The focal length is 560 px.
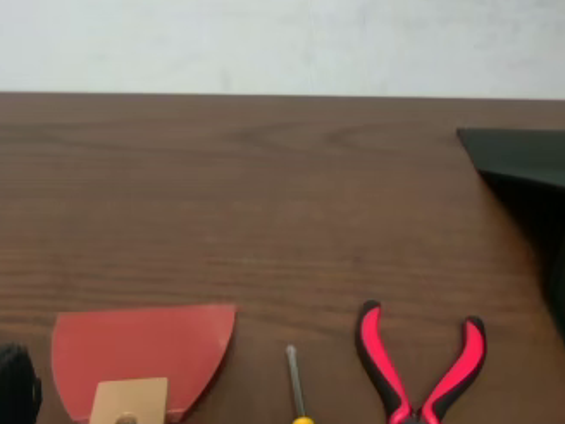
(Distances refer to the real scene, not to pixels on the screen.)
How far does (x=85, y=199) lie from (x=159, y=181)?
6.0 centimetres

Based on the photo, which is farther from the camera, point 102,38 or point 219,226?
point 102,38

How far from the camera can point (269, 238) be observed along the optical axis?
0.407 meters

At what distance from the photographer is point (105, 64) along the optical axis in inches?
25.39

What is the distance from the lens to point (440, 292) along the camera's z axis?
1.182 ft

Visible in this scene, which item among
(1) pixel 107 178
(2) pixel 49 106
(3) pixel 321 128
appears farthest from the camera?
(2) pixel 49 106

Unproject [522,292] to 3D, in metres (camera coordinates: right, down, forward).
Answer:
(0.157, 0.052, 0.358)

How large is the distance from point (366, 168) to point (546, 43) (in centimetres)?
30.1

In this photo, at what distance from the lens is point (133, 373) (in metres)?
0.294

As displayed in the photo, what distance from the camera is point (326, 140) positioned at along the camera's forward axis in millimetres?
534

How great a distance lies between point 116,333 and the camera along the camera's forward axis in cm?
31.7

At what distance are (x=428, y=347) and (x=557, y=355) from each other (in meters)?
0.074

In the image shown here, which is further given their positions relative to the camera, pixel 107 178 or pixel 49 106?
pixel 49 106

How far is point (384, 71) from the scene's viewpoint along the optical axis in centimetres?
63.8

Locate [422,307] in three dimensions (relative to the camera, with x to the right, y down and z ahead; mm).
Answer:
(88, 59, 348)

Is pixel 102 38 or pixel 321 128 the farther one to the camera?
pixel 102 38

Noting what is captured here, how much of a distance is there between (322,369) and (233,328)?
5.5 centimetres

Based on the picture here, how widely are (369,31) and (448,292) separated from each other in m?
0.362

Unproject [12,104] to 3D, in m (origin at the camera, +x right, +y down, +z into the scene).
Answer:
(-0.291, -0.117, 0.616)

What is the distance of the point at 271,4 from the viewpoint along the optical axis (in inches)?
23.91

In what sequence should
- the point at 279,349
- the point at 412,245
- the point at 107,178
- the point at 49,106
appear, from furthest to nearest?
the point at 49,106
the point at 107,178
the point at 412,245
the point at 279,349

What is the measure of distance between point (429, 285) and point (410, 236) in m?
0.052

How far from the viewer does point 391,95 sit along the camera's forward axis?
647mm
